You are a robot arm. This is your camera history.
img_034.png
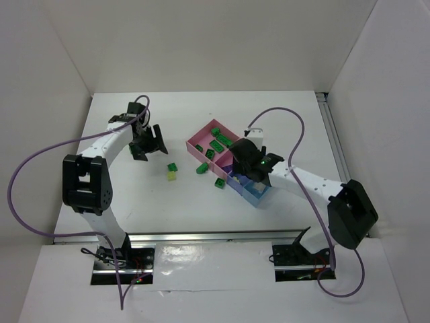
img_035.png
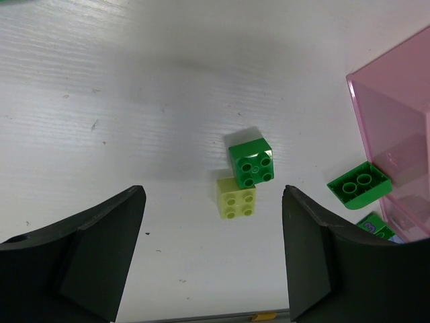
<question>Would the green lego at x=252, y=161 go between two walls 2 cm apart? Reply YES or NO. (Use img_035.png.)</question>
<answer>NO</answer>
